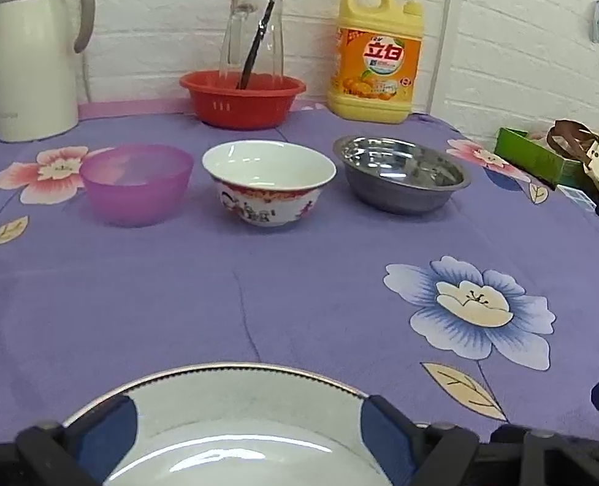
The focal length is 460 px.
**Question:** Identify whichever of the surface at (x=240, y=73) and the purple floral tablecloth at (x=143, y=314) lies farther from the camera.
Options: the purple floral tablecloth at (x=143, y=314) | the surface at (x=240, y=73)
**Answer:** the surface at (x=240, y=73)

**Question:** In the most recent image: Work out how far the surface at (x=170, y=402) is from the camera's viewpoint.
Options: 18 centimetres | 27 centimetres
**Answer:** 18 centimetres

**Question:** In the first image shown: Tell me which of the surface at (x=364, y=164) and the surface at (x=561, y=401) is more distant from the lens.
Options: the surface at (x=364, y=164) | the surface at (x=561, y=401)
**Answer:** the surface at (x=364, y=164)

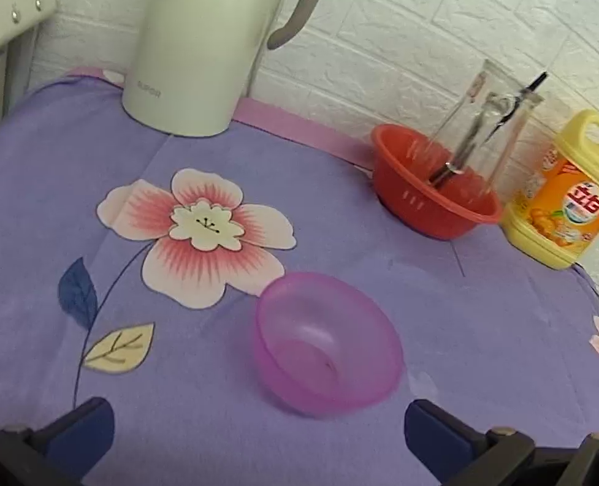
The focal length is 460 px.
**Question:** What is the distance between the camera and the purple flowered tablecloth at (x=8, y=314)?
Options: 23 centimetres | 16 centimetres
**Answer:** 23 centimetres

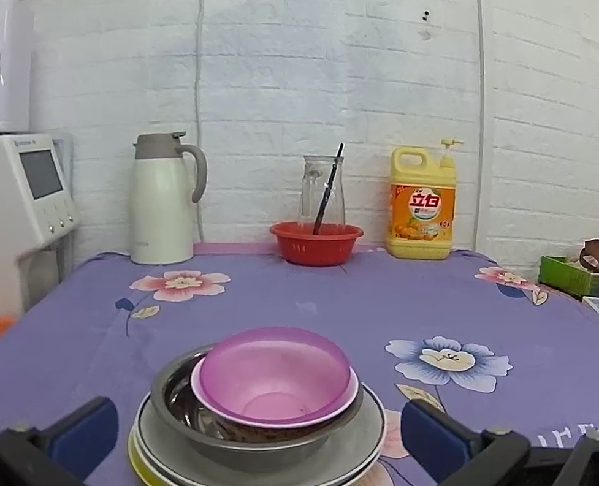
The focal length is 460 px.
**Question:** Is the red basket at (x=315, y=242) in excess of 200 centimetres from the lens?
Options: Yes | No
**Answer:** No

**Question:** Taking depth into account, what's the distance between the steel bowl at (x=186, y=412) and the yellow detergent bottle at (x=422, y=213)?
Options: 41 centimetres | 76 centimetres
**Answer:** 76 centimetres

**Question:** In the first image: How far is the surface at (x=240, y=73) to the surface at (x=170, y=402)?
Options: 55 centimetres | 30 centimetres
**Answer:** 55 centimetres

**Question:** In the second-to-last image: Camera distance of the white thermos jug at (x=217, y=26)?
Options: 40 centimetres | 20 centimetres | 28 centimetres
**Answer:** 40 centimetres

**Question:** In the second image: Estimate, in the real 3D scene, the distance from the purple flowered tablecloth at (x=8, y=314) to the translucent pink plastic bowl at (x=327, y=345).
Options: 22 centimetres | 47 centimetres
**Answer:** 22 centimetres

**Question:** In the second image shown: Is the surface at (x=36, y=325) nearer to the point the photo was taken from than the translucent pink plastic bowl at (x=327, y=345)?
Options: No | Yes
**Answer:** Yes

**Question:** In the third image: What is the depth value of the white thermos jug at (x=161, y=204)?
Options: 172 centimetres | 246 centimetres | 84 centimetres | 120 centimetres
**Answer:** 84 centimetres

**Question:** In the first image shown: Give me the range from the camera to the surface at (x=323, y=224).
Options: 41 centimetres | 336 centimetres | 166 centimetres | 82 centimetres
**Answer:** 41 centimetres

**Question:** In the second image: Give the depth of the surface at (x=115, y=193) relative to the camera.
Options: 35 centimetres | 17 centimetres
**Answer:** 35 centimetres

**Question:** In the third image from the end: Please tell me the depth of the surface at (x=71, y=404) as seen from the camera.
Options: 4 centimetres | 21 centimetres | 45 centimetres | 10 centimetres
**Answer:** 21 centimetres

